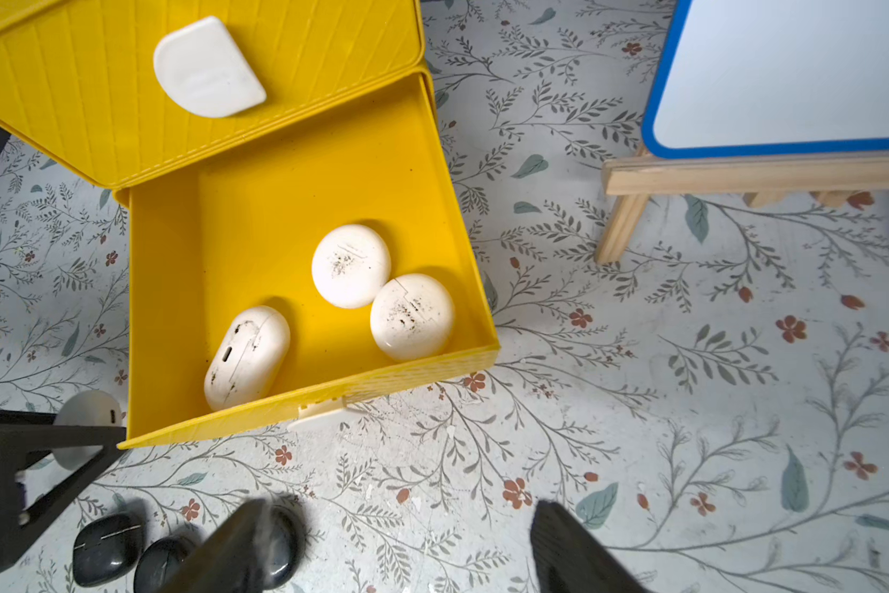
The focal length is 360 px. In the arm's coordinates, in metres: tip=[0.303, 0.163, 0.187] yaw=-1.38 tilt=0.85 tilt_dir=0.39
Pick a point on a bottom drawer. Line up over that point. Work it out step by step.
Bottom drawer: at (232, 222)
Where the gripper would land: (461, 484)
Offset right in the picture ≈ -0.150 m
Offset up in the picture ≈ 0.166 m
Picture right, in the arm's axes = (cos(yaw), sin(yaw)) = (cos(-1.38), sin(-1.38)) = (0.190, -0.982)
Picture up, in the arm's axes = (-sin(yaw), cos(yaw)) = (0.982, 0.190)
Move = offset right * picture right + offset up * picture up = -0.150 * (0.190, -0.982) + 0.166 * (0.982, 0.190) = (0.135, 0.179) m
New position = tip + move = (0.303, 0.163) + (0.135, 0.179) = (0.438, 0.342) m
Distance to move = sqrt(0.135^2 + 0.179^2) = 0.224 m
Lined up to begin with (within 0.02 m)? 0.224 >= 0.02, so no
